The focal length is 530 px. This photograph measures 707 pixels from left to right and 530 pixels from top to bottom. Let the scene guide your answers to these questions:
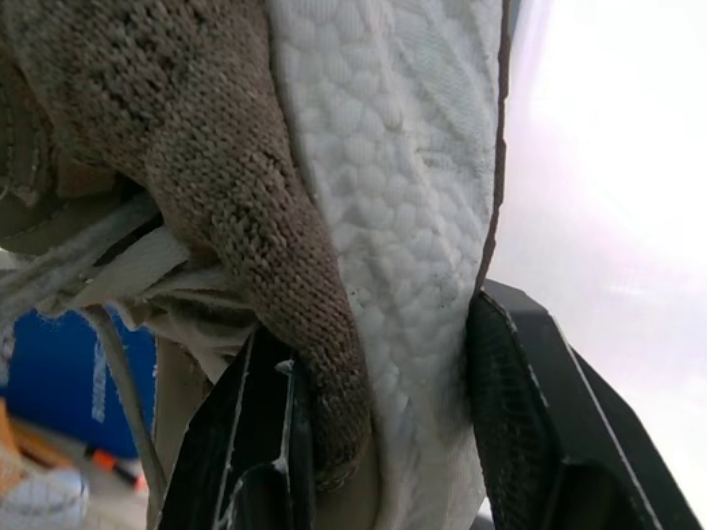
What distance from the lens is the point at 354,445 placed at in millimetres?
81

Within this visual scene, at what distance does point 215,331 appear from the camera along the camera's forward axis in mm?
86

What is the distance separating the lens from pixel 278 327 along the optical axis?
72 millimetres

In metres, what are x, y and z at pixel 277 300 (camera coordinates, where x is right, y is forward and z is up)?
(-0.010, 0.070, -0.005)

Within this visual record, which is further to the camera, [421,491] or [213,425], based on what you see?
[421,491]

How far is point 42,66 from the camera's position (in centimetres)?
6.1

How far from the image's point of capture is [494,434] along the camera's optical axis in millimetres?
79

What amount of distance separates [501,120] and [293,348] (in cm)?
5.5

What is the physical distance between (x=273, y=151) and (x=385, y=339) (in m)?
0.03

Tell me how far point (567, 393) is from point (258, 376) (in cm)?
4.0

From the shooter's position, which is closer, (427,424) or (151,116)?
(151,116)

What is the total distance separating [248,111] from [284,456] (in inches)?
1.65

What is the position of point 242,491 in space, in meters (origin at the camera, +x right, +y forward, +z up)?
(-0.013, 0.061, -0.026)

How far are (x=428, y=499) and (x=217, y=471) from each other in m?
0.05

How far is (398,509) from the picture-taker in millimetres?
90

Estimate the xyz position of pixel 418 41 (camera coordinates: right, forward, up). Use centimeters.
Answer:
(1.0, 7.9, 3.4)

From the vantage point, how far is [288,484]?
0.06 metres

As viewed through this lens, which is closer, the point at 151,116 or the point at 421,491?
the point at 151,116

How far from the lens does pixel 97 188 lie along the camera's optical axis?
79mm

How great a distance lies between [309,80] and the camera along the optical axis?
0.226 ft

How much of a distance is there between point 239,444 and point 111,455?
0.62m
